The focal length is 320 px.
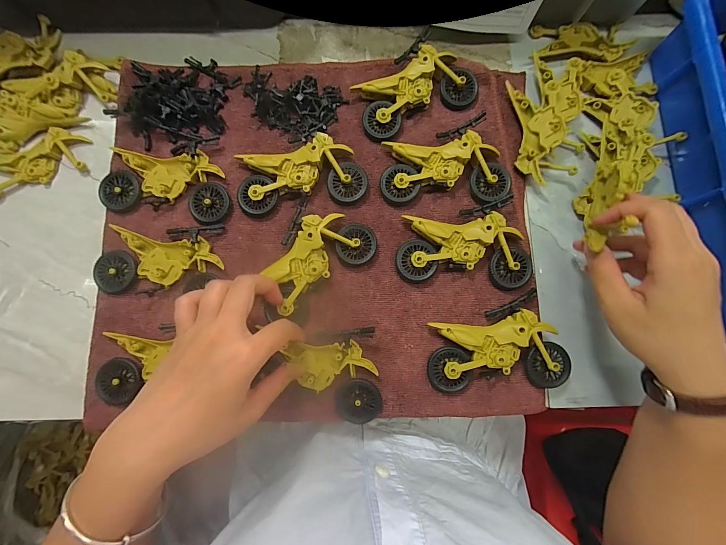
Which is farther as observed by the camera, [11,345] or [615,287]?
[11,345]

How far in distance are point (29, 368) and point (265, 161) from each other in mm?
275

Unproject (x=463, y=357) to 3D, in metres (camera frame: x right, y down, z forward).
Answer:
(0.086, 0.073, 0.272)

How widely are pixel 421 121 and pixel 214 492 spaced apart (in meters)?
0.59

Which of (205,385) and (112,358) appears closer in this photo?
(205,385)

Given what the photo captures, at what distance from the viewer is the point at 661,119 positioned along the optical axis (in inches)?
12.43

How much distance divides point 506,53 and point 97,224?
0.44 m

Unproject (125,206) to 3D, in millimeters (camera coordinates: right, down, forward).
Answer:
(-216, -60, 288)

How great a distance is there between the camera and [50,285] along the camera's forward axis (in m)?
0.29

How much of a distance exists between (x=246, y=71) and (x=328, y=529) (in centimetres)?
38.4

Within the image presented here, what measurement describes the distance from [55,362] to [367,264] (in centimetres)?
28.9

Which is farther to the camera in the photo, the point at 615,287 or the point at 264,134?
the point at 264,134

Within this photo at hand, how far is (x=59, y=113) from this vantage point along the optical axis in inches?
11.73

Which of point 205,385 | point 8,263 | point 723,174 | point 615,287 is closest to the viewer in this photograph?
point 205,385

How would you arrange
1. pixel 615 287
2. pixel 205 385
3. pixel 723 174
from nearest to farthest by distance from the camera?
pixel 205 385, pixel 615 287, pixel 723 174

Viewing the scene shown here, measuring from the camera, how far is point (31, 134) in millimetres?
302

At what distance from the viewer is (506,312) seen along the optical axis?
0.28 meters

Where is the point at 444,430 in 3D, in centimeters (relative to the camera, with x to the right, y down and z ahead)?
(8.6, 16.6, 33.1)

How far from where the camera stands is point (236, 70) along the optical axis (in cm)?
31.3

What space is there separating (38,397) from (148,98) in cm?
27.8

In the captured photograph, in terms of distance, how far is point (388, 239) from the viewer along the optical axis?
29.3cm

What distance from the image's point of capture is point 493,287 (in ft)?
0.95

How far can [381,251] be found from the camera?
0.960 ft
